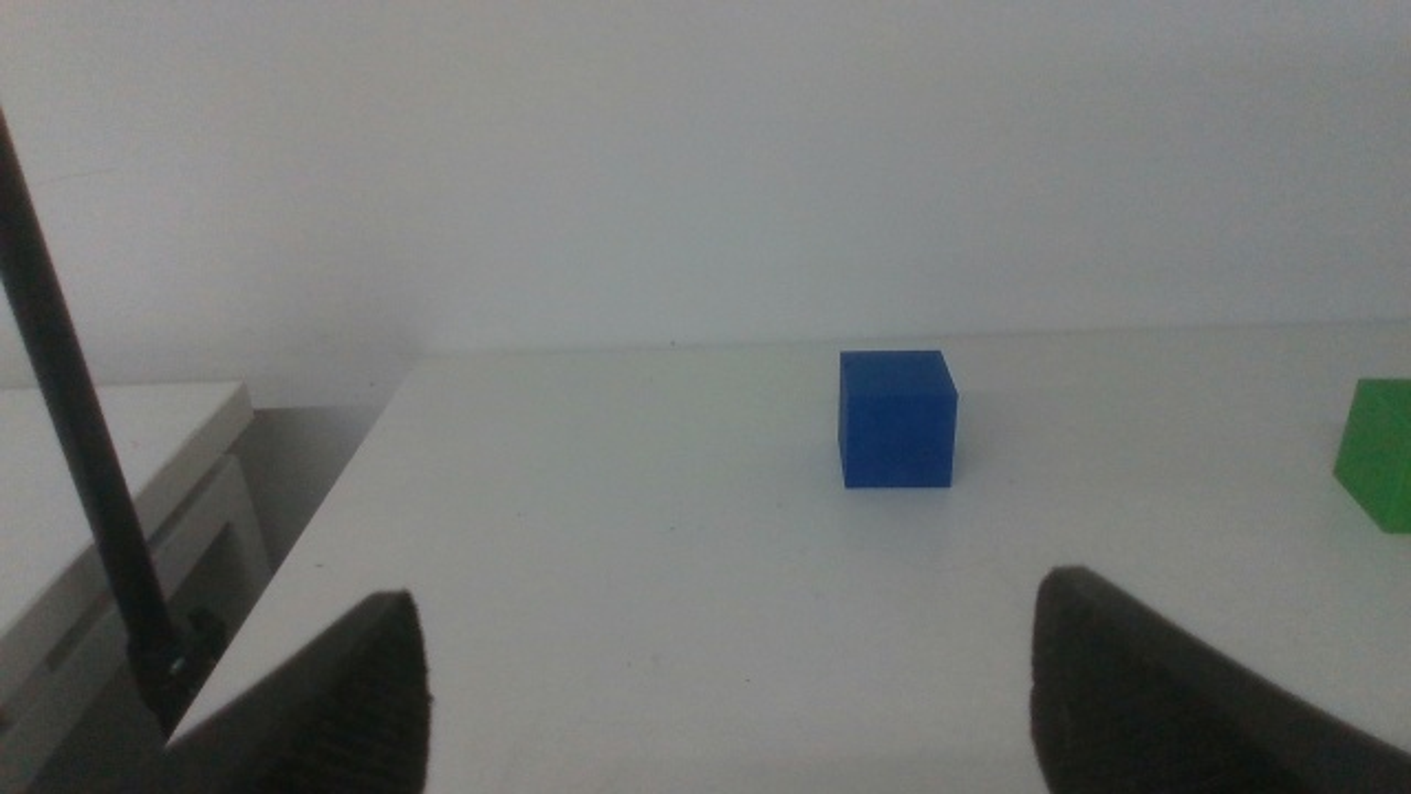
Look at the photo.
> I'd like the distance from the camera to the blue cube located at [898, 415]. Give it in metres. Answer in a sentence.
The blue cube located at [898, 415] lies at roughly 0.464m from the camera.
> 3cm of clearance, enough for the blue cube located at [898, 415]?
No
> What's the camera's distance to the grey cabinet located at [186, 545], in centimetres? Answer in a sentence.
The grey cabinet located at [186, 545] lies at roughly 58.1cm from the camera.
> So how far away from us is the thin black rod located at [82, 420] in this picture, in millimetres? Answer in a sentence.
From where the picture was taken, the thin black rod located at [82, 420] is about 439mm away.
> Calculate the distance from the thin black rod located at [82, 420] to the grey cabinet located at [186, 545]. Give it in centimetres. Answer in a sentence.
From the thin black rod located at [82, 420] to the grey cabinet located at [186, 545] it is 16.4cm.
